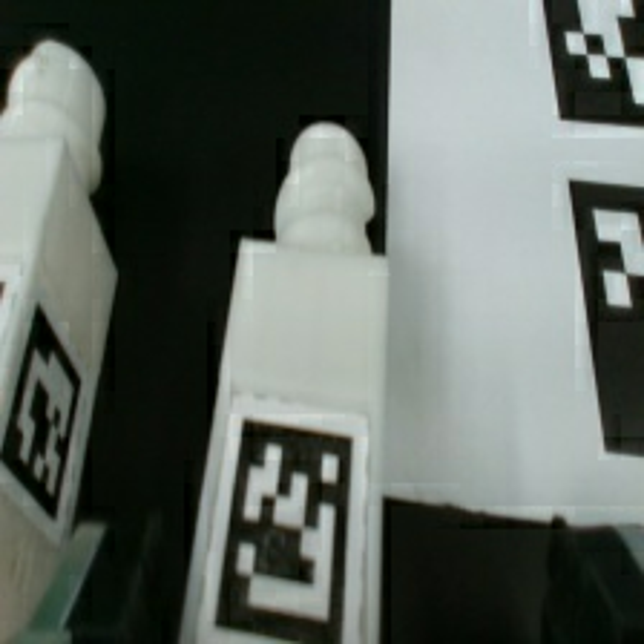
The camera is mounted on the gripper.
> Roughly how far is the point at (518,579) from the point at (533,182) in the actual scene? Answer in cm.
I get 6.8 centimeters.
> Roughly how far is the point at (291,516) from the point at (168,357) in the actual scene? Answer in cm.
I get 6.0 centimeters.
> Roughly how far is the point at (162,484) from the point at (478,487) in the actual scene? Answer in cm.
I get 7.6 centimeters.
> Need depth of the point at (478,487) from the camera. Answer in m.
It's roughly 0.108 meters from the lens.
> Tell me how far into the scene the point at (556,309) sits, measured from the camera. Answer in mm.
Somewhere near 122 millimeters.
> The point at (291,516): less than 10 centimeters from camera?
yes
